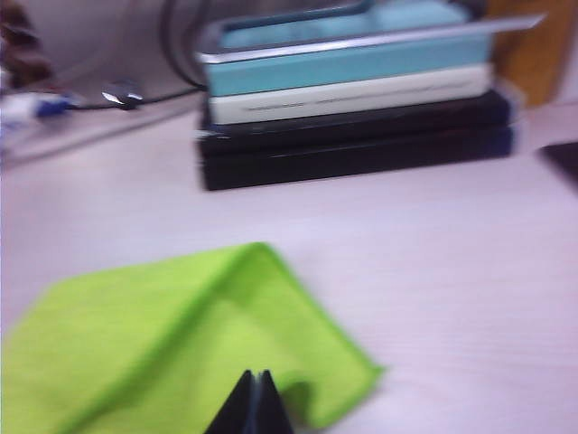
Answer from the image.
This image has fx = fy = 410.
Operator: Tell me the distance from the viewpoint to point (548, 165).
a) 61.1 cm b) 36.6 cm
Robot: b
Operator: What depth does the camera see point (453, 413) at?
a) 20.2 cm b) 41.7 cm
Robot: a
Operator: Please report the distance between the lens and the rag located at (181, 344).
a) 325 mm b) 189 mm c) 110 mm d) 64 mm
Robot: b
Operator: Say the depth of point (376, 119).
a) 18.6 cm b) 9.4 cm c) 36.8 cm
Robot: c
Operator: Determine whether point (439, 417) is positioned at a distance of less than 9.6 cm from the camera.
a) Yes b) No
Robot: b
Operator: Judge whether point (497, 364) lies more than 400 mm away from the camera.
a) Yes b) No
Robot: b
